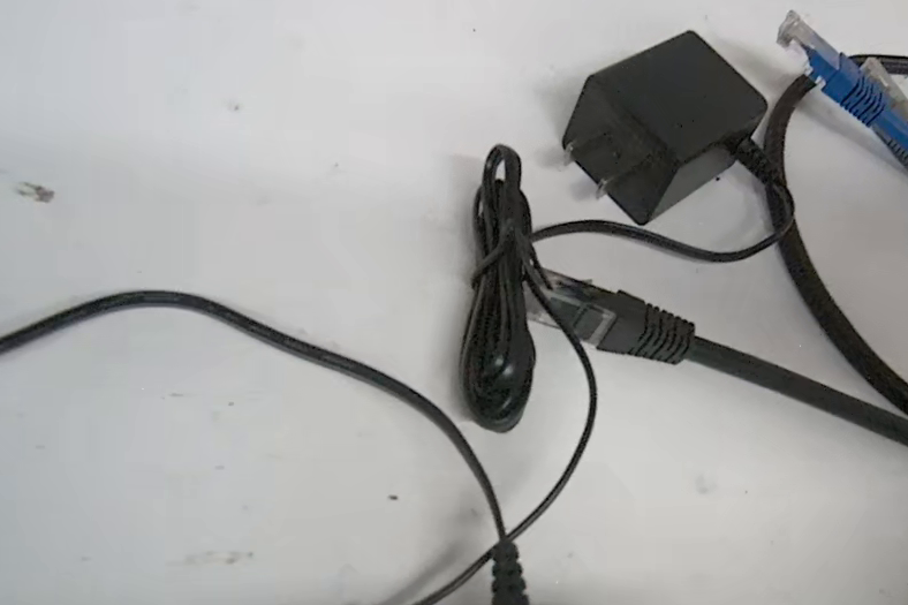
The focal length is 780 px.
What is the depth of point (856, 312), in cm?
23.7
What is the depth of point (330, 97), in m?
0.206
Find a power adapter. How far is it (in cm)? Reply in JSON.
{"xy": [666, 111], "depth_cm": 21.0}
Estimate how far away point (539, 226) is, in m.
0.208
